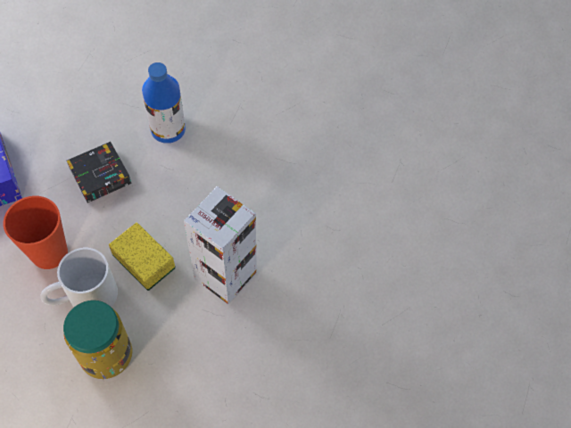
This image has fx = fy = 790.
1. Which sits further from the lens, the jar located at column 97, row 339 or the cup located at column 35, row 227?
the cup
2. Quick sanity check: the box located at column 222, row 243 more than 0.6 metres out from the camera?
yes
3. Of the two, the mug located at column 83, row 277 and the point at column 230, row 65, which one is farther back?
the point at column 230, row 65
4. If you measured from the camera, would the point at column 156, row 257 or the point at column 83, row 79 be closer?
the point at column 156, row 257
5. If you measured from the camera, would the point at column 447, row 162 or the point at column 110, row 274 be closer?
the point at column 110, row 274
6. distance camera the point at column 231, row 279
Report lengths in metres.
about 1.21 metres
